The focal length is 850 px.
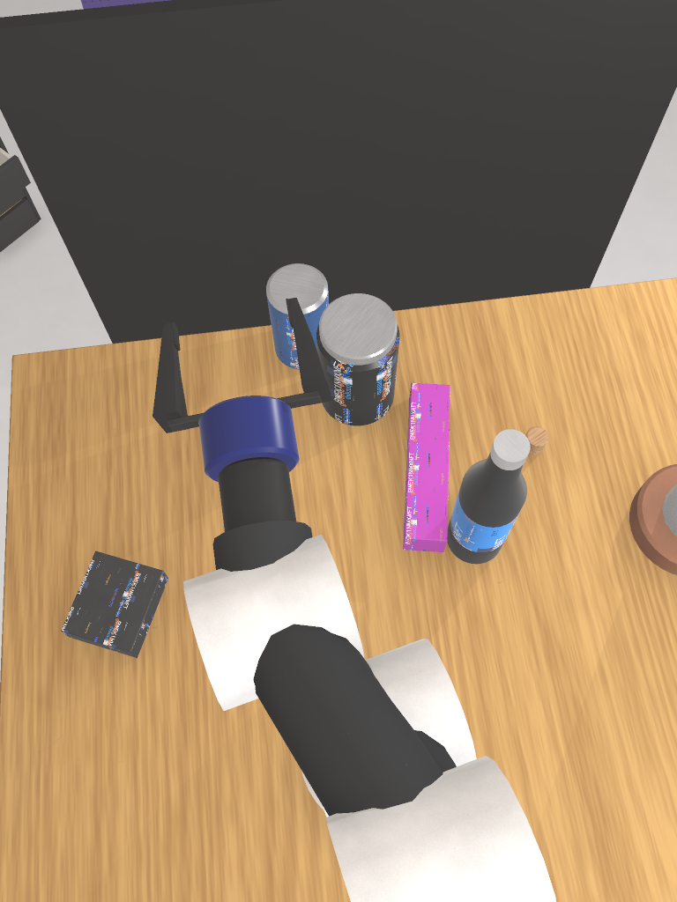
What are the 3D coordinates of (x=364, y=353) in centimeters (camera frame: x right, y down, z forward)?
(2.5, -9.5, 83.1)

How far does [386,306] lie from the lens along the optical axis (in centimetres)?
85.4

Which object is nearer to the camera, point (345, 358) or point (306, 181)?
point (345, 358)

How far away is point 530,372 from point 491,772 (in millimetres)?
556

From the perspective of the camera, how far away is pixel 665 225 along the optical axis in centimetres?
206.4

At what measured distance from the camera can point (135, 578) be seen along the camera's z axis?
2.825 ft

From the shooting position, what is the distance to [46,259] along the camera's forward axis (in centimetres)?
204.5

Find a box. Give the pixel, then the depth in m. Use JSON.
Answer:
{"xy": [115, 604], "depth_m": 0.850}

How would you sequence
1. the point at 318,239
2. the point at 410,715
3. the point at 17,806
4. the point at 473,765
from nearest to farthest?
the point at 473,765 → the point at 410,715 → the point at 17,806 → the point at 318,239

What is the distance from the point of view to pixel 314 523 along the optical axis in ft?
2.999

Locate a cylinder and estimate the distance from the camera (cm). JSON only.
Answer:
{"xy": [537, 439], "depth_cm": 92.5}

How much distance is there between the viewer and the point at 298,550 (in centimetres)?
65.8

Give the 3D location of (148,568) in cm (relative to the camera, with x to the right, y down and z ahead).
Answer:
(-19.4, 12.0, 86.5)

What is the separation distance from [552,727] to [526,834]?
33.8 cm

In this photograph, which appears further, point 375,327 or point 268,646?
point 375,327

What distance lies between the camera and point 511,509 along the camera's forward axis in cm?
76.3

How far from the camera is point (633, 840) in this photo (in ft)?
2.562

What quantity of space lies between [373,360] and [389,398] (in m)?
0.104

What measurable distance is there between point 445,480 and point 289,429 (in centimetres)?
24.3
